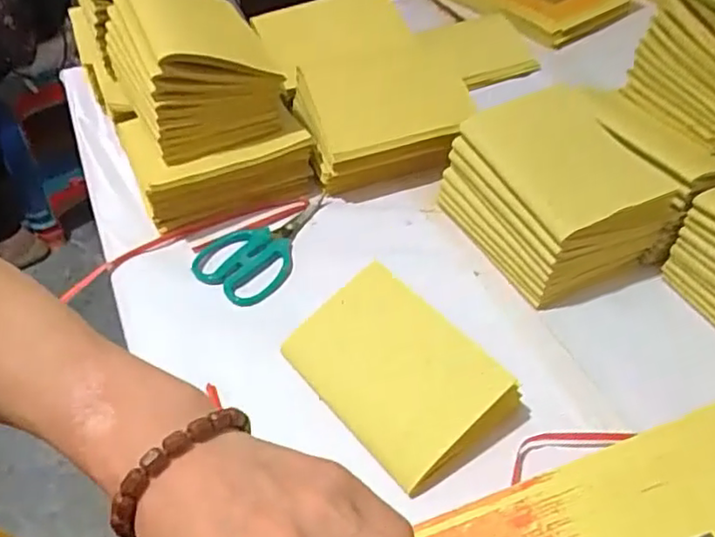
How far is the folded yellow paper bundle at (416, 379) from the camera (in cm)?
49.0
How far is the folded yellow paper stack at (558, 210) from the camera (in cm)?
57.8
